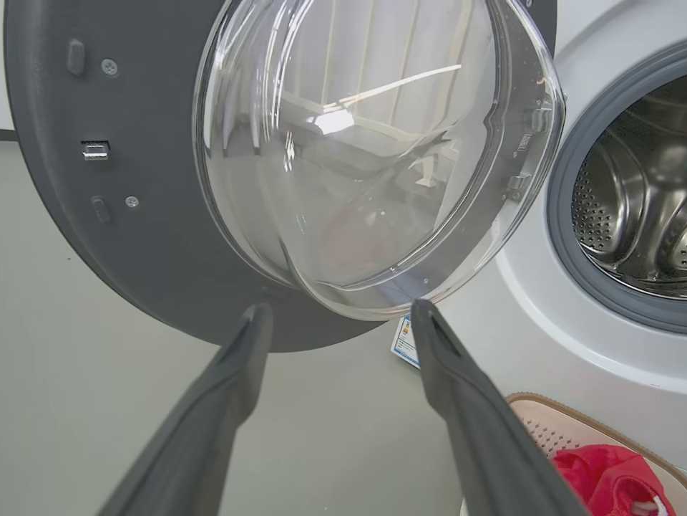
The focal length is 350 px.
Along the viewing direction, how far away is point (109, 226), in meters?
Roughly 0.170 m from the viewpoint.

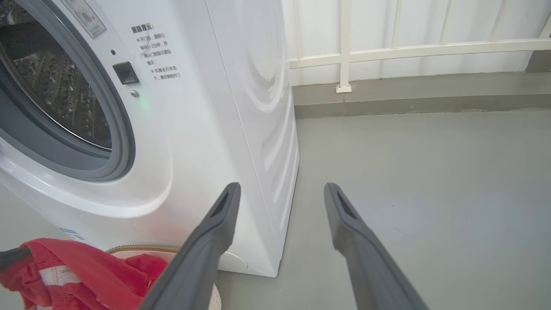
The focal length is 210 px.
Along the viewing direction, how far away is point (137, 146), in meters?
Roughly 0.283 m from the viewpoint.

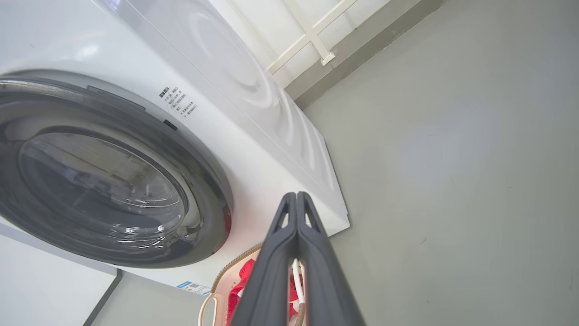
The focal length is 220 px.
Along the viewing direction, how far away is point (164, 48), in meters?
Roughly 0.287 m from the viewpoint.

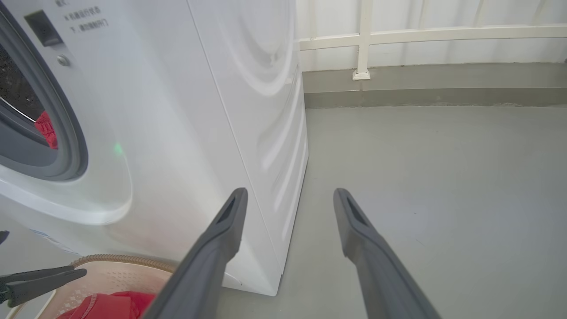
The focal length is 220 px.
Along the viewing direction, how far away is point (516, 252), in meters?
Roughly 0.387 m from the viewpoint.

